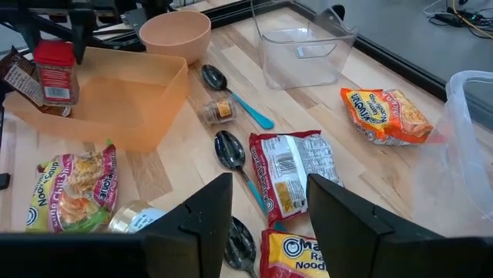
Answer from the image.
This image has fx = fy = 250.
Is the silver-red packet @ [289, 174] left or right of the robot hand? right
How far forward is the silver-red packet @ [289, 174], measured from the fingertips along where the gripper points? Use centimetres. around 19.5 cm
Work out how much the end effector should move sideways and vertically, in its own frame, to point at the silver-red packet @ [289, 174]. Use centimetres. right by 4.5 cm, then down by 10.0 cm
